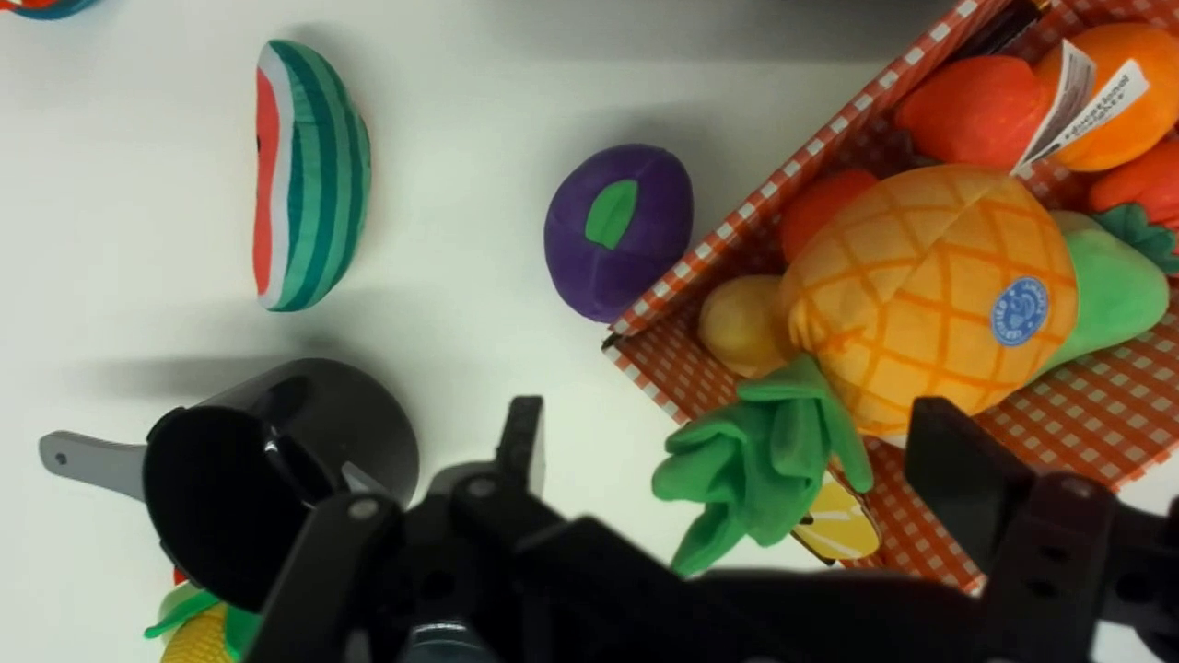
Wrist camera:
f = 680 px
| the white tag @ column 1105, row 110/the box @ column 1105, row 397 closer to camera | the white tag |
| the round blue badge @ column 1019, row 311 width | 23mm |
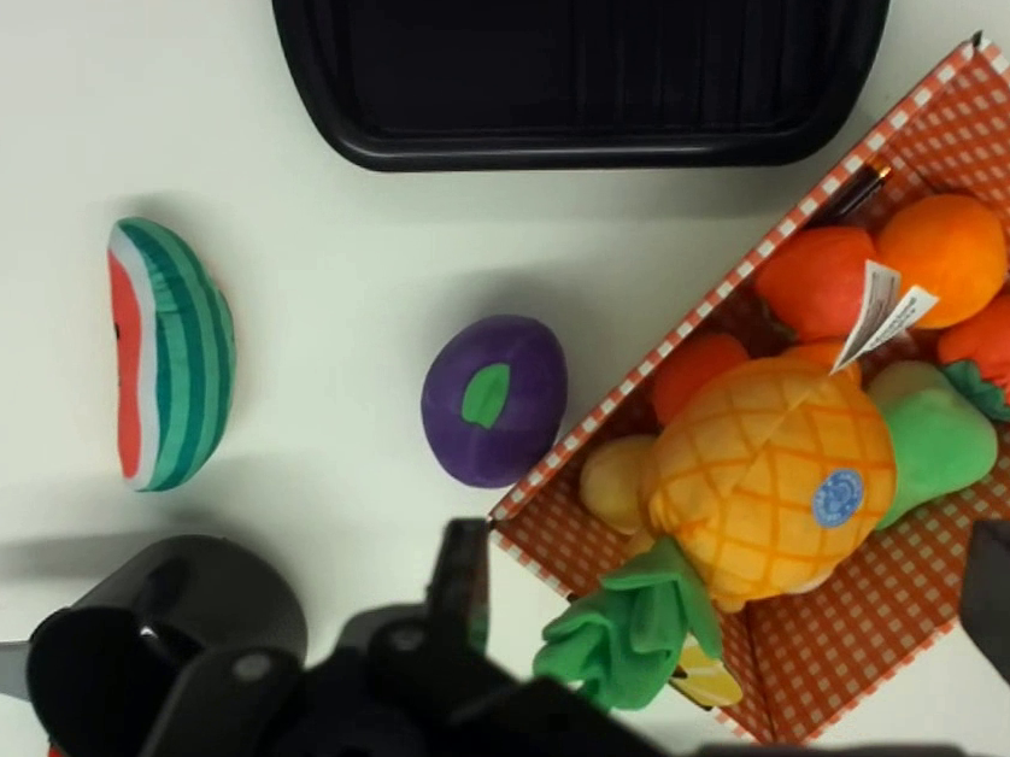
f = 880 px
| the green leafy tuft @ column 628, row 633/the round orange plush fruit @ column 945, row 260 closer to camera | the green leafy tuft |
